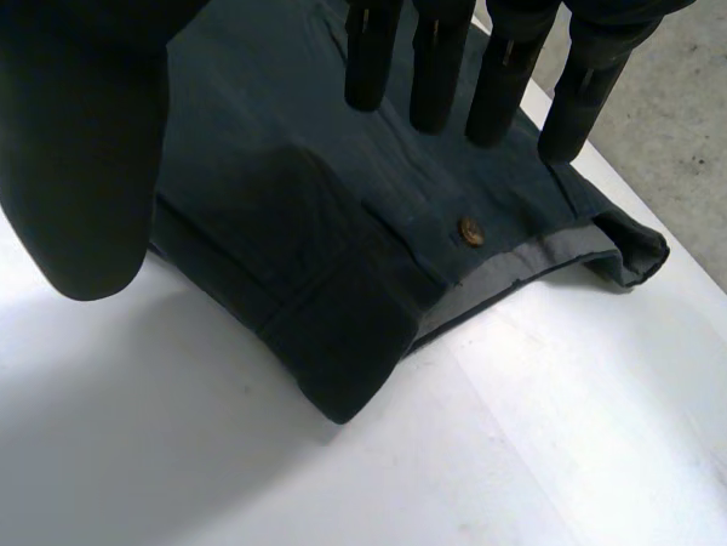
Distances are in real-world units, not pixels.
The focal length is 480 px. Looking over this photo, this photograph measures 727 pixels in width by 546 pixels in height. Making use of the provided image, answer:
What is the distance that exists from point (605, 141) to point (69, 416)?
2.304 feet

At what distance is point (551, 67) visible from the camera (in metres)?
0.682

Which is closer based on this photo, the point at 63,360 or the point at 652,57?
the point at 63,360

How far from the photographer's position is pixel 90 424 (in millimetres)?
130

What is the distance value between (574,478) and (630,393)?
10.1 centimetres

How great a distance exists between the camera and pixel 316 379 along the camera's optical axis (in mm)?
164

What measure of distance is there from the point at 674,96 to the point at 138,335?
26.83 inches

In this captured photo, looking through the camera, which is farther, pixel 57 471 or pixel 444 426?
pixel 444 426

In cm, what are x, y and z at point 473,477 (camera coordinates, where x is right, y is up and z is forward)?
(4.2, -7.9, 18.5)

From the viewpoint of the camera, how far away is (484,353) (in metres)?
0.233

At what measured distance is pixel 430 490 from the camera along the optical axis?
0.560 feet

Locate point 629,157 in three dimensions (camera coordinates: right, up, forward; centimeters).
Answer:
(35.6, 15.5, 63.8)

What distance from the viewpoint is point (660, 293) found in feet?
1.437

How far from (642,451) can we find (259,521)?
220 millimetres

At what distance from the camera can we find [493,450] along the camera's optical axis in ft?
0.653

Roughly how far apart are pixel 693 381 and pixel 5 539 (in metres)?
0.409

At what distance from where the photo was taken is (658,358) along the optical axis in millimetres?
343

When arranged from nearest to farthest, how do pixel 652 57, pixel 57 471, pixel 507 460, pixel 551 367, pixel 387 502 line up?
pixel 57 471
pixel 387 502
pixel 507 460
pixel 551 367
pixel 652 57

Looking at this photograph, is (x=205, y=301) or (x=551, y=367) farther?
(x=551, y=367)

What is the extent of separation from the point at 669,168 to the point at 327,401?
2.061 feet

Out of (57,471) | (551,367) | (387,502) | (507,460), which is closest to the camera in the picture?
(57,471)

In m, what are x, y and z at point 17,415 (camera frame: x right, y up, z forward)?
(-0.092, -0.038, 0.125)

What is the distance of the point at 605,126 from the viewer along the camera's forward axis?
650mm
